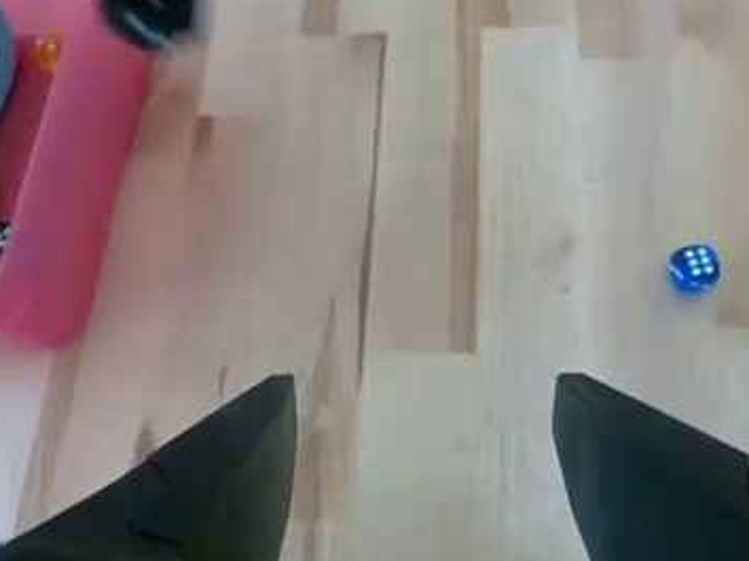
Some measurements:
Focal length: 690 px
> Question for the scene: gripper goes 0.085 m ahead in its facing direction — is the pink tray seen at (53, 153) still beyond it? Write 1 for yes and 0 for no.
1
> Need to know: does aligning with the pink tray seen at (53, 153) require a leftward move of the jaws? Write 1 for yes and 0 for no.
1
